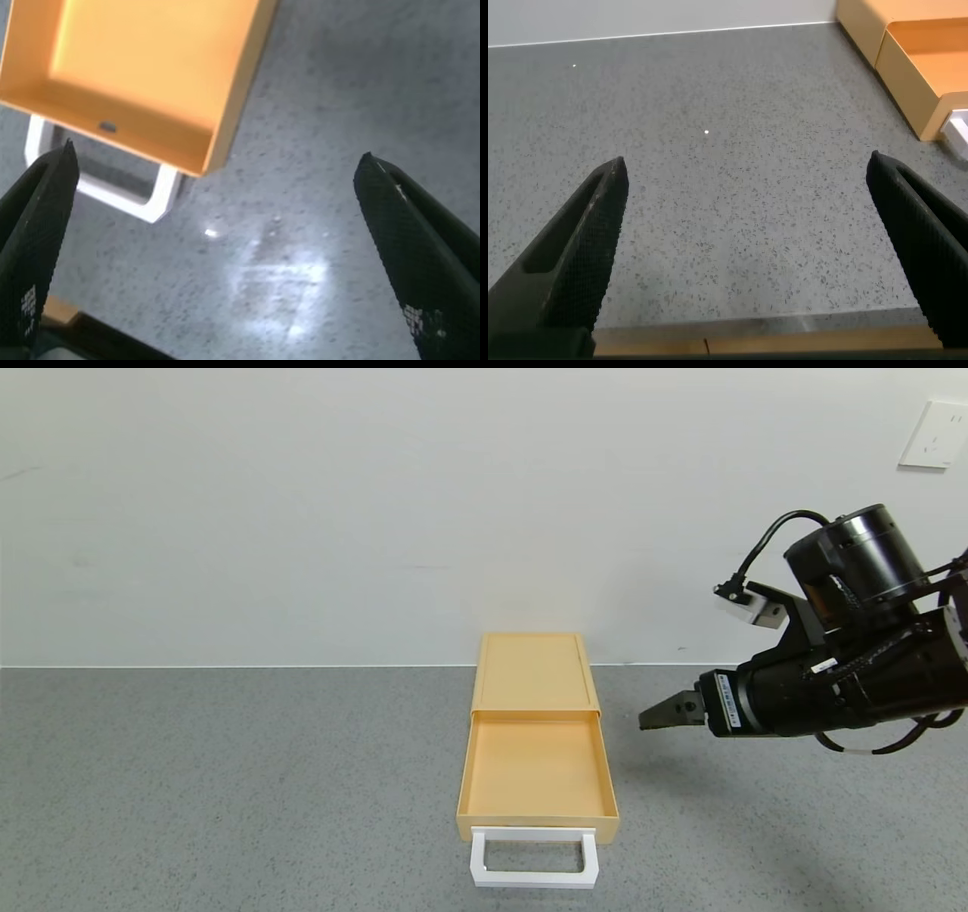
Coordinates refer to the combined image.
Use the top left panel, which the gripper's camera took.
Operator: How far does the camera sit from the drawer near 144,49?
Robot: 0.325 m.
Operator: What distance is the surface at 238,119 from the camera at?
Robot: 0.312 m.
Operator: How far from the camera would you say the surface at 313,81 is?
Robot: 0.301 m.
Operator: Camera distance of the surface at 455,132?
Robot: 0.287 m.
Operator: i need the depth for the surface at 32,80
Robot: 0.324 m.
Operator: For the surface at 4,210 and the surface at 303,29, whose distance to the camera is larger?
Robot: The surface at 303,29.
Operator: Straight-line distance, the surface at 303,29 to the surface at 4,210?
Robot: 0.267 m.
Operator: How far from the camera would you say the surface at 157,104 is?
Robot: 0.328 m.
